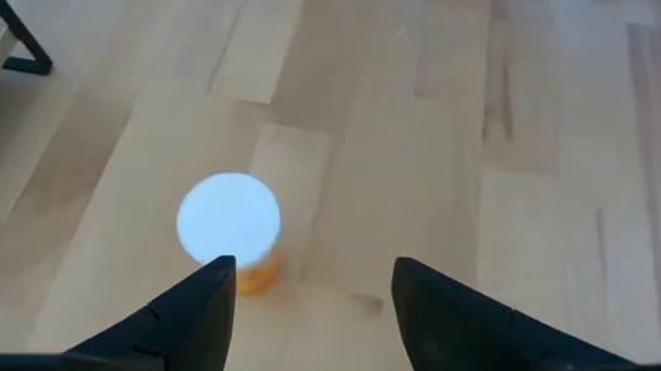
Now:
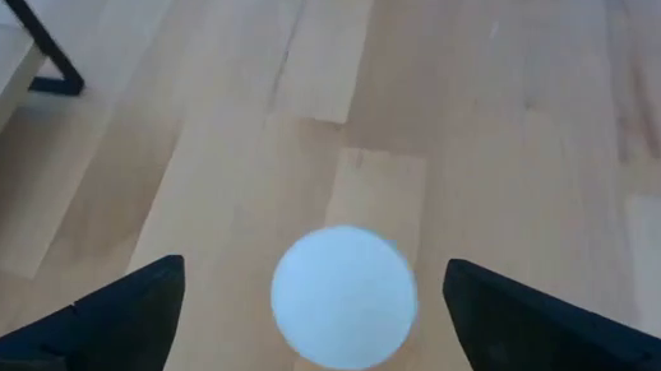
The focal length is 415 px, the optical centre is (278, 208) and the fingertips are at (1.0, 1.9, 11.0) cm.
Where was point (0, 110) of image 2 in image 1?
out of view
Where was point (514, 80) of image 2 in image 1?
[409, 73]
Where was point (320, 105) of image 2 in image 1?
[250, 88]
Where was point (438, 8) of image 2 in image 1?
[357, 10]
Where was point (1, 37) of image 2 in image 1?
out of view
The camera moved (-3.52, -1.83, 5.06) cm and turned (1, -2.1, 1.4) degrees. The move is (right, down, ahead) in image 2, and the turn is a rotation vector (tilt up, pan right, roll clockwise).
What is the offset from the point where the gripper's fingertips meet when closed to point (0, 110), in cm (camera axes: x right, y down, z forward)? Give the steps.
In image 1: out of view, so can't triangulate
Estimated depth ≈ 21.6 cm
Right of the camera ≈ -14.7 cm
Down from the camera ≈ -5.2 cm
From the fingertips = (right, down, depth) − fingertips = (-14.7, -5.2, 21.6) − (1.0, 1.9, 11.0) = (-15.7, -7.1, 10.6) cm
If I closed now, would that point be between the fingertips? no
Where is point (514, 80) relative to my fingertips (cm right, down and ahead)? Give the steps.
In image 1: (409, 73)
Lens distortion: small
With the camera's turn undone = (409, 73) rotated by (-1, 2.1, -1.4) degrees = (422, 76)
Shift in x = 422 − 514 = -92 px
Pixels from centre = 422 − 278 = 144 px
Depth = (focal length × move right − pixels from centre × move ahead) / shift = (415 × (-3.52) − 144 × 5.06) / (-92) = (-1460.8 − 728.64) / (-92) = -2189.44 / (-92) = 23.8 cm
Right of the camera ≈ 13.8 cm
Down from the camera ≈ -7.4 cm
From the fingertips = (right, down, depth) − fingertips = (13.8, -7.4, 23.8) − (1.0, 1.9, 11.0) = (12.8, -9.3, 12.8) cm
If I closed now, would that point be between the fingertips? no
